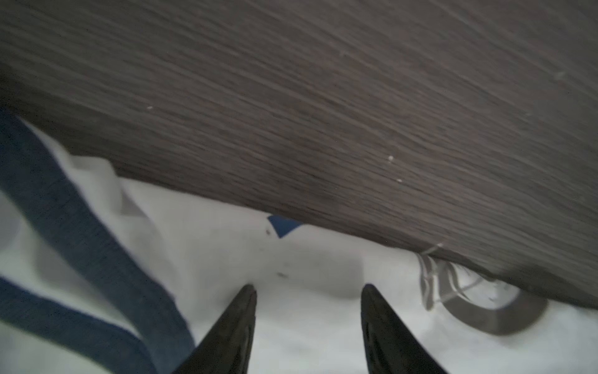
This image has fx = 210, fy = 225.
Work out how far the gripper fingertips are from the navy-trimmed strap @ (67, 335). Looks like 101 millimeters.
